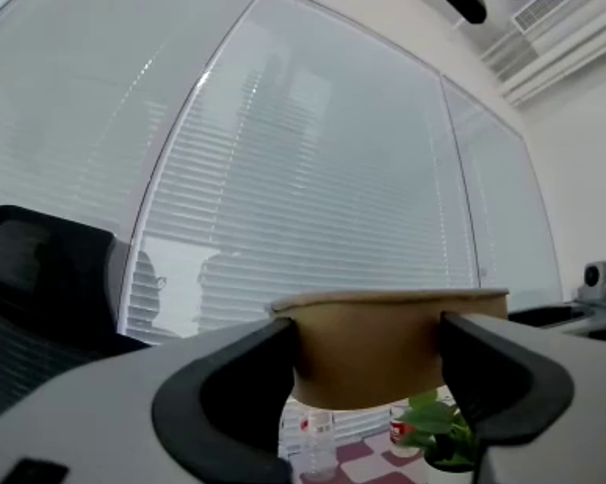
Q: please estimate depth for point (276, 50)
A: Close to 668 millimetres.
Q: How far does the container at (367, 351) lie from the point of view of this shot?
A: 84 millimetres from the camera.
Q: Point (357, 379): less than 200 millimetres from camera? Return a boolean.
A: True
